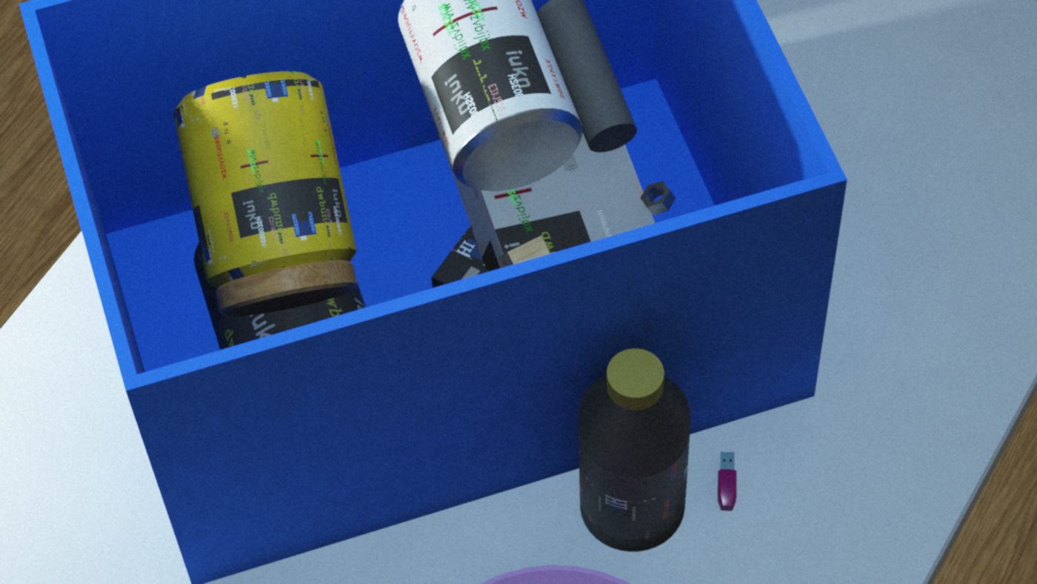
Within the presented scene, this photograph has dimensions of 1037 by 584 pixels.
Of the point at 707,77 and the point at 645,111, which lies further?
the point at 645,111

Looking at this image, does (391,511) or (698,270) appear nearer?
(698,270)

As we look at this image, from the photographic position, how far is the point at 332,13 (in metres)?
1.35

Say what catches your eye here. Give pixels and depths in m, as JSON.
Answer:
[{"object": "bottle", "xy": [633, 453], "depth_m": 1.233}, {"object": "jar", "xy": [267, 193], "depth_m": 1.237}]

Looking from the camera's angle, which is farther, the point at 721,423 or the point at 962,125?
the point at 962,125

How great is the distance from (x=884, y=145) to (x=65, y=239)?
4.276 feet

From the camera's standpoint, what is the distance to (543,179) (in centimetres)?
131.0

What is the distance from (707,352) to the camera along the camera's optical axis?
4.230 ft

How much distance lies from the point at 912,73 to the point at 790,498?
0.32 m

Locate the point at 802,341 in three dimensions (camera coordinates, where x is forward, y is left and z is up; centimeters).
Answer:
(131.4, -16.1, -2.8)

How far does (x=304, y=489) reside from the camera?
1.27 metres

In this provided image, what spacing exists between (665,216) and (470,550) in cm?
25.6

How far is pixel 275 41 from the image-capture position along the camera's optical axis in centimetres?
135.2

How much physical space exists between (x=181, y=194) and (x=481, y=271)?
0.22 m

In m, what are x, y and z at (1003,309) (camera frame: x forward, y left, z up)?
(1.403, -0.293, -0.011)

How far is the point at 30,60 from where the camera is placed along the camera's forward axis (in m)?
2.69

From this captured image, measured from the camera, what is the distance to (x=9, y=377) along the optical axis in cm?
139.8

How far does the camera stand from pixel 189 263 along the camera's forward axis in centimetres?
143.6
